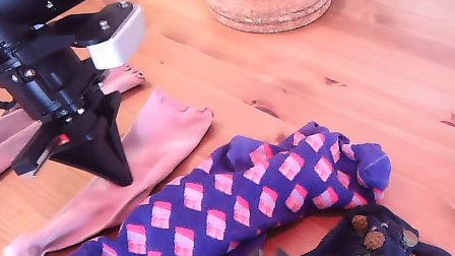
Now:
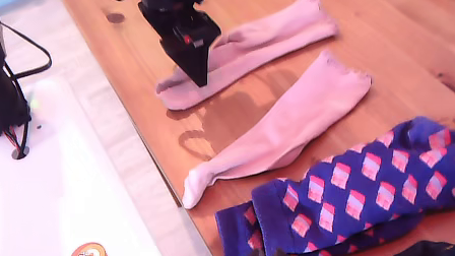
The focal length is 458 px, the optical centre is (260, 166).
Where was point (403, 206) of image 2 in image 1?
[239, 231]
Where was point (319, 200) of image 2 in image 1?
[143, 251]
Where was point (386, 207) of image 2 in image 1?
[220, 237]
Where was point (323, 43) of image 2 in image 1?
[134, 91]
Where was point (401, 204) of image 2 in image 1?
[236, 229]
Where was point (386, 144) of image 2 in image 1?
[206, 170]
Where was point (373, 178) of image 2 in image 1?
[198, 208]
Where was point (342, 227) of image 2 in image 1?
out of view
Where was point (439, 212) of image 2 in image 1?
[280, 231]
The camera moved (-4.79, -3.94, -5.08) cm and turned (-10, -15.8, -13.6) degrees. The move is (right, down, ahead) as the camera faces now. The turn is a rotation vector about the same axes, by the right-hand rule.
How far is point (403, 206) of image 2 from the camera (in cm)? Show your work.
Match in image 1: (239, 231)
Lens distortion: small
Without the rotation = (239, 231) rotated by (10, 15.8, 13.6) degrees = (360, 160)
Shift in y = 160 − 206 = -46 px
Pixels from centre = 160 − 166 = -6 px
Depth = (focal length × move down − pixels from centre × move ahead) / shift = (458 × (-3.94) − (-6) × (-5.08)) / (-46) = (-1804.52 − 30.48) / (-46) = -1835 / (-46) = 39.9 cm
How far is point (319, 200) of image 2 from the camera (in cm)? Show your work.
Match in image 1: (143, 251)
Lens distortion: small
Without the rotation = (143, 251) rotated by (10, 15.8, 13.6) degrees = (265, 155)
Shift in x = 265 − 319 = -54 px
Pixels from centre = 265 − 260 = 5 px
Depth = (focal length × move right − pixels from centre × move ahead) / shift = (458 × (-4.79) − 5 × (-5.08)) / (-54) = (-2193.82 − (-25.4)) / (-54) = -2168.42 / (-54) = 40.2 cm
